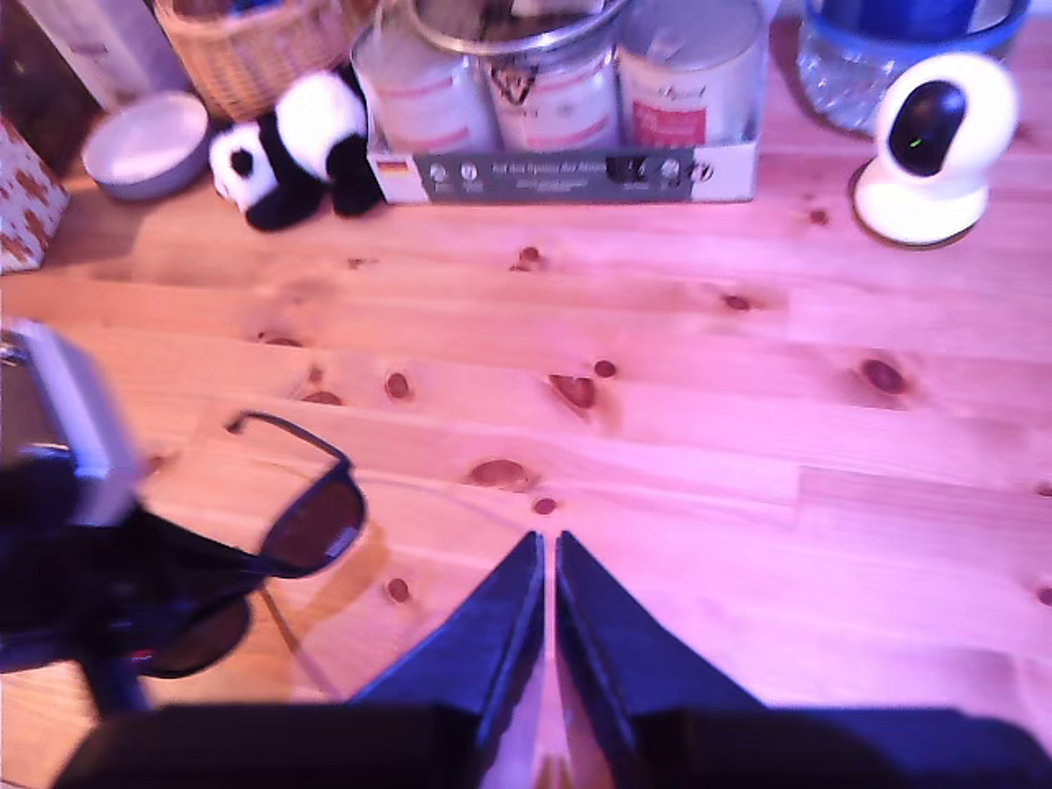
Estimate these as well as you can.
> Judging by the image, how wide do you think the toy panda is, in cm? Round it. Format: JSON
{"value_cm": 14}
